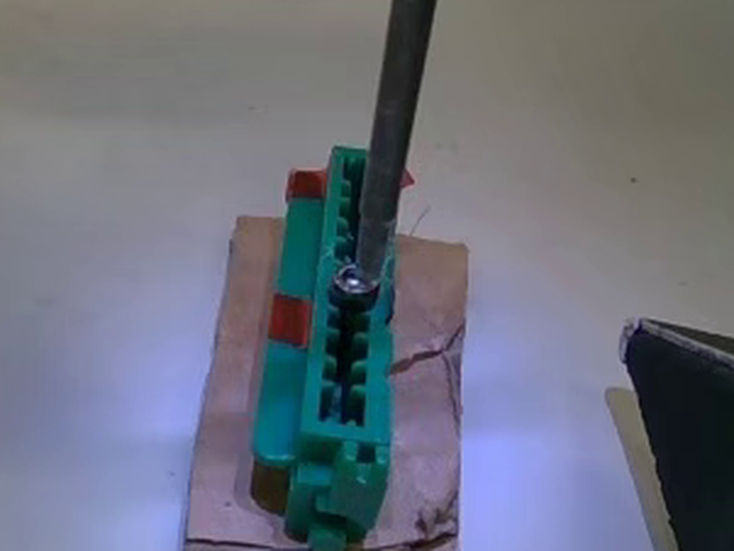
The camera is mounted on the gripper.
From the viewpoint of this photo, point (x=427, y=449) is 10.2 cm away.
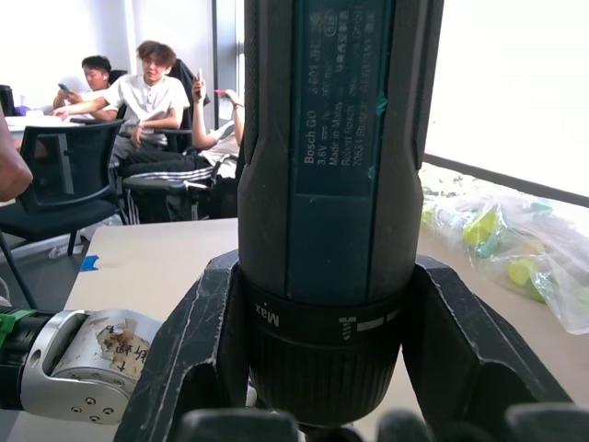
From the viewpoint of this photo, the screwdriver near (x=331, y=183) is 6.2 cm away.
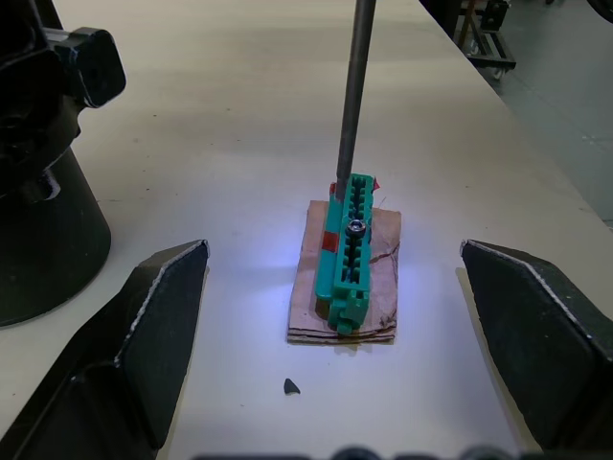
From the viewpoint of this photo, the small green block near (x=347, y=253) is 9.5 cm away.
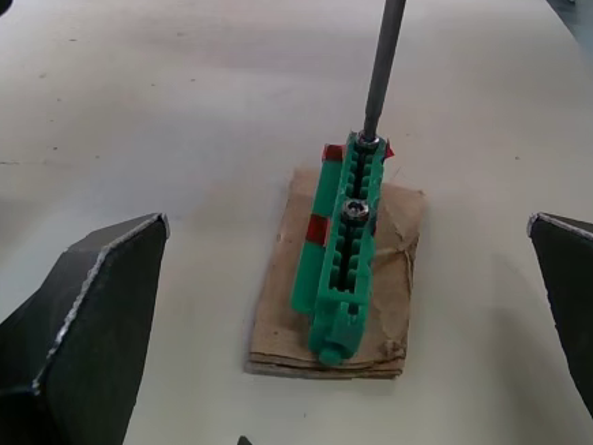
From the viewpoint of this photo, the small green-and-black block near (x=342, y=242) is 9.8 cm away.
